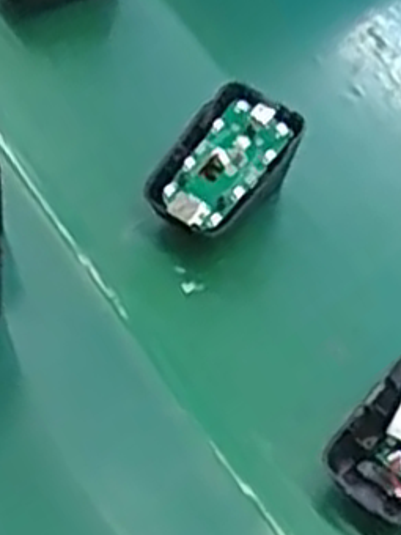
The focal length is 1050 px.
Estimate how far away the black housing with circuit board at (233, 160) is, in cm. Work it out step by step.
Edges: (273, 101), (177, 227)
Actual size ≈ 6.9 cm
Apparent size = sqrt((273 - 177)^2 + (227 - 101)^2) = 158 px
Distance = focal length * actual size / apparent size = 1050 * 6.9 / 158 = 45.9 cm
